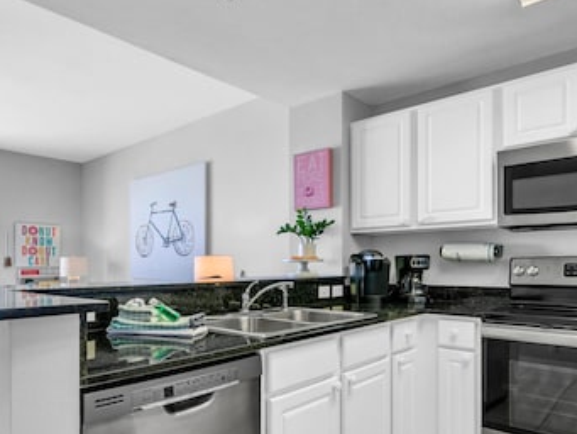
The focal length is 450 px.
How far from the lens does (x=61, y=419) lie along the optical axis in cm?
93

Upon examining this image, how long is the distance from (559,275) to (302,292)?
135 centimetres

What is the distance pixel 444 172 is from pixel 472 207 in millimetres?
259

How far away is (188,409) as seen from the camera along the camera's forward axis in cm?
120

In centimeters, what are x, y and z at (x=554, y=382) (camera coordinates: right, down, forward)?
(114, 73, 205)

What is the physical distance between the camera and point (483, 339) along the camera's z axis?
2.23m

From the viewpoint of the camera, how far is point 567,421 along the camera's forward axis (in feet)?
6.59

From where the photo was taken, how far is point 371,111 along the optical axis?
3.43m

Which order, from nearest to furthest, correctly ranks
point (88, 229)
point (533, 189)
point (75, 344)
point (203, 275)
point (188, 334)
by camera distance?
point (75, 344) < point (188, 334) < point (533, 189) < point (203, 275) < point (88, 229)

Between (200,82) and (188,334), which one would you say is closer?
(188,334)

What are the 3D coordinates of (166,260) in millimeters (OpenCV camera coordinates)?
(-1425, 507, 5007)

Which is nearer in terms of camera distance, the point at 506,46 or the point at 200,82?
the point at 506,46

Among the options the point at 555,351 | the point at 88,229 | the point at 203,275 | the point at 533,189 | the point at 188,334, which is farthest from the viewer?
the point at 88,229

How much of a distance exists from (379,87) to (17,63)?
261 centimetres

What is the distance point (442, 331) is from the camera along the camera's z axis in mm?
2377

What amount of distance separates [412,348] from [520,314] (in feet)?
1.72

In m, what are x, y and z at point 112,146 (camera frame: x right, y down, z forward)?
(-2.30, -0.89, 5.64)

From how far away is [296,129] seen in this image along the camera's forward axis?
3318 mm

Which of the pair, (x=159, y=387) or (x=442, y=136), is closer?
(x=159, y=387)

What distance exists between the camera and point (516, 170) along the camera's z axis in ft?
8.17

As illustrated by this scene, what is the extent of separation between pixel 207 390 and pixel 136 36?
1848 mm

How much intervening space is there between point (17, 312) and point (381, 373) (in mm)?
1663

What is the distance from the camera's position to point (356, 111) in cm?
326
